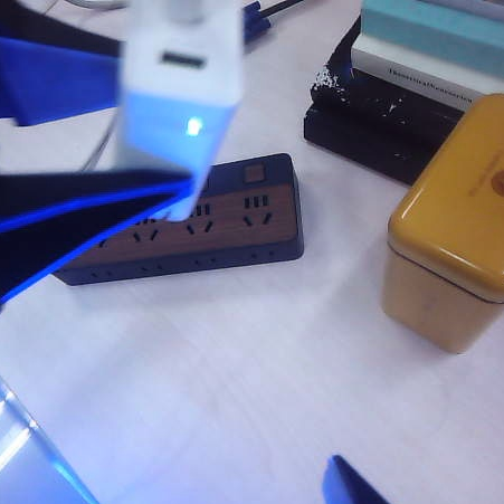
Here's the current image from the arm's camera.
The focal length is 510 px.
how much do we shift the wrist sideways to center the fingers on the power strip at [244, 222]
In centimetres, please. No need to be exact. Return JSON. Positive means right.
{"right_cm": 5}
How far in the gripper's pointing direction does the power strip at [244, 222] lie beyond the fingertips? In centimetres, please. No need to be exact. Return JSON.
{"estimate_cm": 26}
